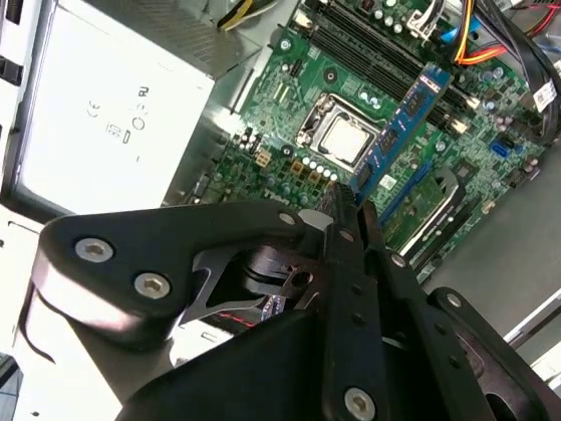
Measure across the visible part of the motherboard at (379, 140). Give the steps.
Actual size ≈ 24.5 cm
Edges: (259, 76), (496, 202)
Size in the image = √((496 − 259)² + (202 − 76)²) = 268 px
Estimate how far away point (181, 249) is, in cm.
8.6
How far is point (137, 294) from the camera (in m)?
0.071
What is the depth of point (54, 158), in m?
0.219
